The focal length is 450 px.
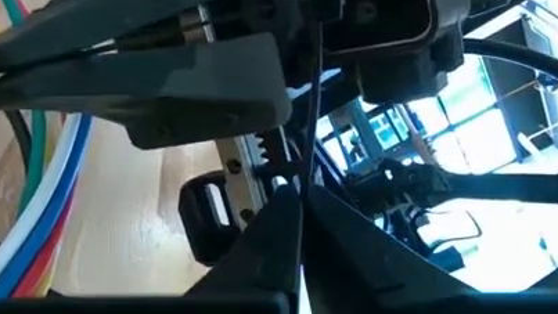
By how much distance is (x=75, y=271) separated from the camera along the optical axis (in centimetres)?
18.1

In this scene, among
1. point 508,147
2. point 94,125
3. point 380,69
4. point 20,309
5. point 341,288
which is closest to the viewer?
point 20,309

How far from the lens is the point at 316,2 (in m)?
0.143

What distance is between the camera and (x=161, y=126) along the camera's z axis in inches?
5.64

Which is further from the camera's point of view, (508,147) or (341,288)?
(508,147)

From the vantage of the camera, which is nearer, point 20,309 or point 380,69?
point 20,309

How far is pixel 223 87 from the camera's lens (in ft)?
0.424

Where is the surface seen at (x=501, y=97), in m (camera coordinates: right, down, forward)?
(1.805, -0.486, 3.648)

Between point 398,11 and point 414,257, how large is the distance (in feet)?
0.325

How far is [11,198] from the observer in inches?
6.68

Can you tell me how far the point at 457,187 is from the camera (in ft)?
2.335

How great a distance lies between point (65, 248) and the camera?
0.182m

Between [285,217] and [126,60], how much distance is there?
59 millimetres

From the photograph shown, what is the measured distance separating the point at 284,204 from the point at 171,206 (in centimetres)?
19.1

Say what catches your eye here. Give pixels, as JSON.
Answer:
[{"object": "zip tie", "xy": [315, 98]}]

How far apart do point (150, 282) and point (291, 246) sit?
0.548ft

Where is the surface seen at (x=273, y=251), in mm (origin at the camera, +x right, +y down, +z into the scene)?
(-1, 15, 71)

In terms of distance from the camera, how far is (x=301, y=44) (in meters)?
0.143
